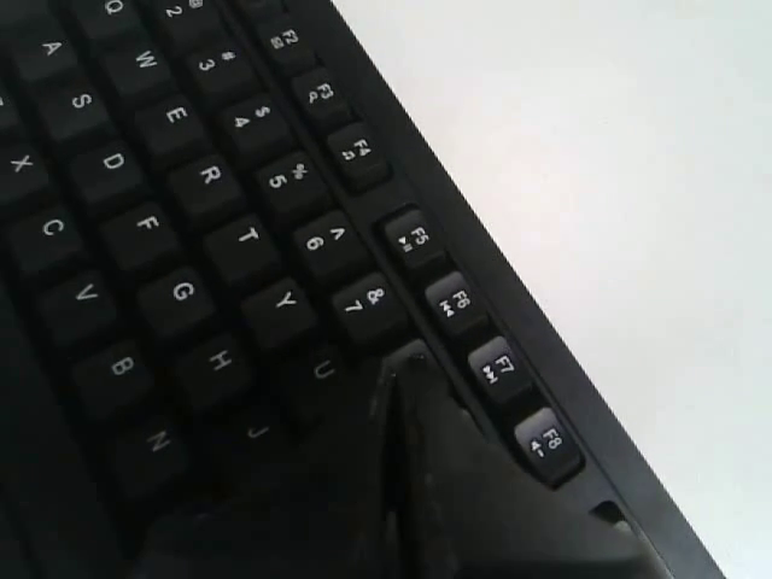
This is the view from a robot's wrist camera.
Q1. In the picture from the camera on the wrist, what's the up/down difference between the keyboard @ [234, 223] and the gripper's direction line?
A1. 3.3 centimetres up

Q2. can u tell if the keyboard is left or right of gripper
A2. left

Q3. tcp to the keyboard along the approach axis, how far
A3. approx. 3.8 centimetres

